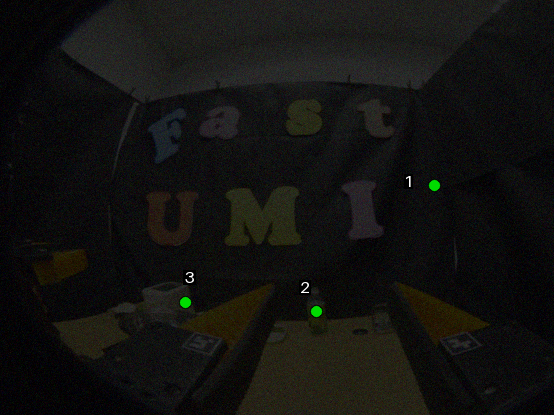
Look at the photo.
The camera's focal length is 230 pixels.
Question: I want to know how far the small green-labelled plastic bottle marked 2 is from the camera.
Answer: It's about 0.648 metres away.

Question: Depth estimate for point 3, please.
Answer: Roughly 0.821 metres from the viewpoint.

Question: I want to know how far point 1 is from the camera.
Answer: Somewhere near 0.905 metres.

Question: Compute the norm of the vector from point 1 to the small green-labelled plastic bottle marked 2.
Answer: Around 0.875 metres, point to point.

